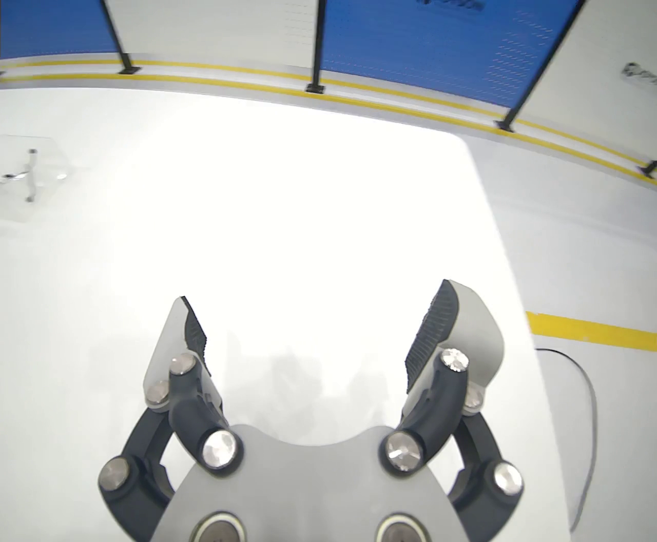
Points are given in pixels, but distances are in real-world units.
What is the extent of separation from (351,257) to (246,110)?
13.18 inches

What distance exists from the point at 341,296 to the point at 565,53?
2392 millimetres

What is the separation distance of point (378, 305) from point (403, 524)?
18.6 cm

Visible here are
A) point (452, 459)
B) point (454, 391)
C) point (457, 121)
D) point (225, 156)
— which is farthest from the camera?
point (457, 121)

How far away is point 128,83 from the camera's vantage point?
175.1 centimetres

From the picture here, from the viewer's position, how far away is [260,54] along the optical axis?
177.8 centimetres

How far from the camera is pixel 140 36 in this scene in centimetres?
171.2

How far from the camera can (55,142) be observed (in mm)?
326

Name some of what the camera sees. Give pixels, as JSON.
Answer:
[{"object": "zip ties", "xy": [29, 175]}]

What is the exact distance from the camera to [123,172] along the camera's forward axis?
30.1 centimetres

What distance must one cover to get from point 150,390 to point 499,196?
1.751 meters

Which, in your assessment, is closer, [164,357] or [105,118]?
[164,357]

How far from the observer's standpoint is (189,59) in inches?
71.93

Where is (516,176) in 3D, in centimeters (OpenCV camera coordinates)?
(124.7, -61.6, 153.2)

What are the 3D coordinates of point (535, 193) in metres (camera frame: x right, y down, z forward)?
(1.299, -0.484, 1.452)

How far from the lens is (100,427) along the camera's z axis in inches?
6.38

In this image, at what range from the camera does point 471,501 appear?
0.063m

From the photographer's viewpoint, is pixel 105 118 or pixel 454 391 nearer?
pixel 454 391
